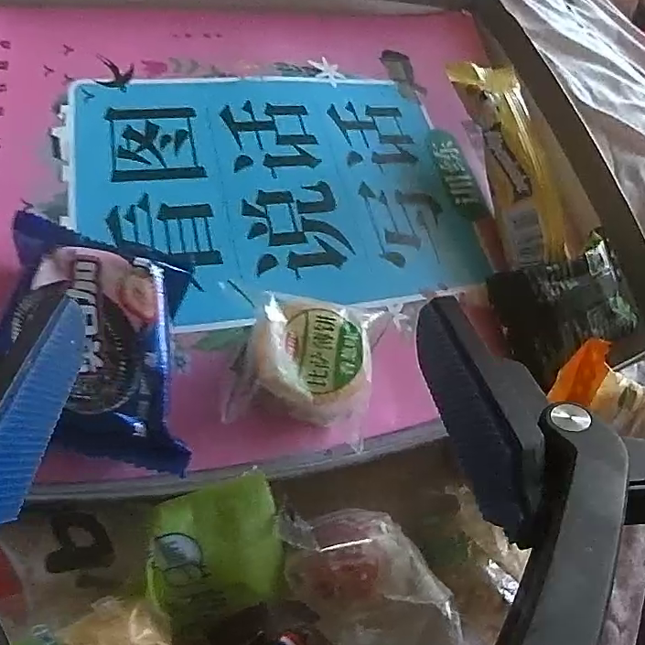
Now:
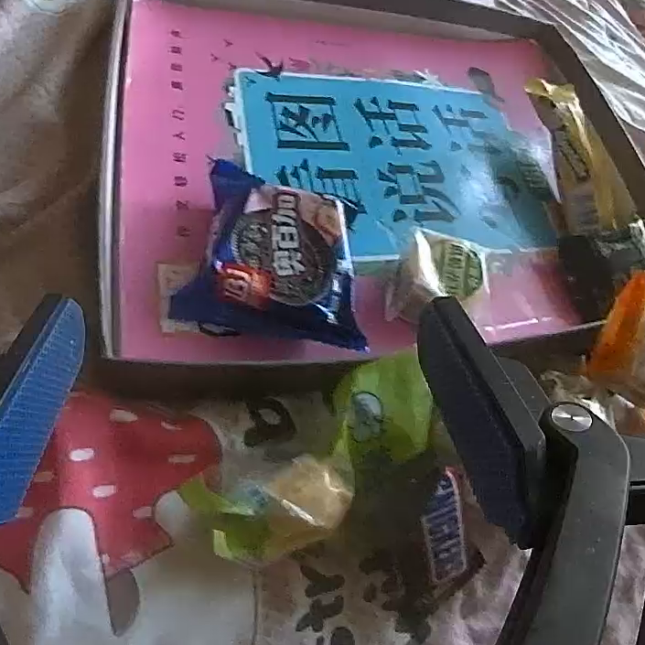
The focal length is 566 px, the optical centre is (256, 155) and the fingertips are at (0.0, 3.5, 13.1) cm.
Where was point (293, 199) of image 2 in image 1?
[93, 268]
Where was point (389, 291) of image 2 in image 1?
[227, 384]
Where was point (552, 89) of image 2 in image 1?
[485, 74]
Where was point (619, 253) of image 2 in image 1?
[571, 295]
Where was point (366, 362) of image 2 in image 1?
[174, 496]
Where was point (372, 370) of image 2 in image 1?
[183, 507]
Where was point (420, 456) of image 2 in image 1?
[256, 608]
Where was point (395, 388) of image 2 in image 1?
[218, 527]
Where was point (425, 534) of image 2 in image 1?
out of view
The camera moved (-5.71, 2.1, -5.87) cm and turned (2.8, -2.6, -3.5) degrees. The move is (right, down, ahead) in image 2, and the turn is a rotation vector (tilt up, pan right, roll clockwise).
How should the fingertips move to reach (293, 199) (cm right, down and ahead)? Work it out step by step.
Same point in image 1: (93, 268)
Lens distortion: small
Without the rotation = (93, 268) rotated by (-2.8, 2.6, 3.5) degrees = (112, 286)
Disparity in x = 112 - 293 = -181 px
Pixels from centre = 112 - 256 = -144 px
Depth = (focal length · move right - pixels from centre · move ahead) / disparity = (566 · (-5.71) - (-144) · (-5.87)) / (-181) = (-3231.86 - 845.28) / (-181) = -4077.14 / (-181) = 22.5 cm
Right of the camera = (x - centre x) · depth / focal length = (293 - 256) · 22.5 / 566 = 1.5 cm
Down from the camera = (y - centre y) · depth / focal length = (199 - 155) · 22.5 / 566 = 1.7 cm
From the fingertips = (right, down, depth) - fingertips = (1.5, 1.7, 22.5) - (0.0, 3.5, 13.1) = (1.5, -1.8, 9.4) cm
Between the fingers? no
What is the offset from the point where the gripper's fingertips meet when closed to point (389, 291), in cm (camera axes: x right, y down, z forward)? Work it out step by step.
Same point in image 1: (227, 384)
Lens distortion: large, but it has little effect on this depth
Without the rotation = (227, 384) rotated by (-2.8, 2.6, 3.5) degrees = (237, 415)
Disparity in x = 237 - 389 = -152 px
Pixels from centre = 237 - 256 = -19 px
Depth = (focal length · move right - pixels from centre · move ahead) / disparity = (566 · (-5.71) - (-19) · (-5.87)) / (-152) = (-3231.86 - 111.53) / (-152) = -3343.39 / (-152) = 22.0 cm
Right of the camera ≈ 5.4 cm
Down from the camera ≈ 5.5 cm
From the fingertips = (right, down, depth) - fingertips = (5.4, 5.5, 22.0) - (0.0, 3.5, 13.1) = (5.4, 2.0, 8.9) cm
Between the fingers? no
